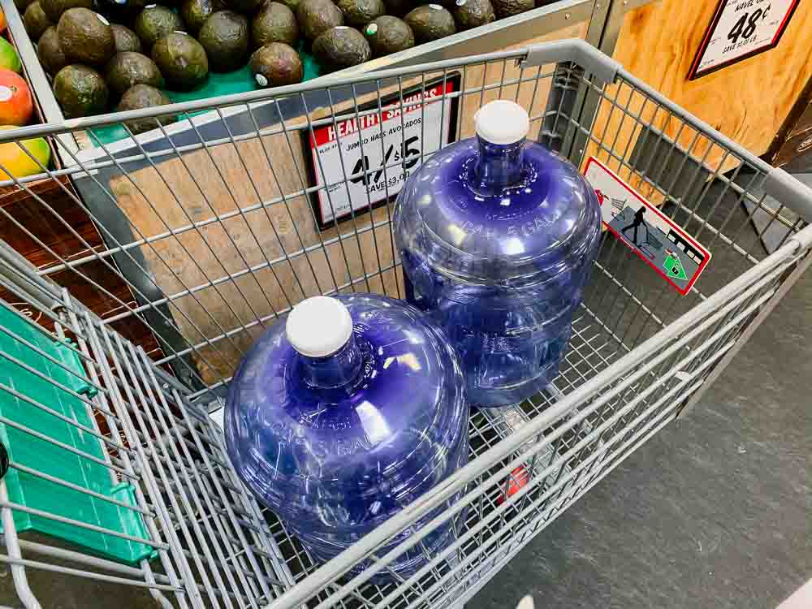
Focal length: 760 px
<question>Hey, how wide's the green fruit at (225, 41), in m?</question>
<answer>0.083</answer>
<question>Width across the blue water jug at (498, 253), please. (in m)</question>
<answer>0.251</answer>
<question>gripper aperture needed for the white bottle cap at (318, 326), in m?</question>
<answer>0.063</answer>
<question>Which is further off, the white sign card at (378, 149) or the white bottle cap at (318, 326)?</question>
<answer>white sign card</answer>
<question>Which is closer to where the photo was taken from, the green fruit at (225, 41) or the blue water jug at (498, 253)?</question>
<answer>blue water jug</answer>
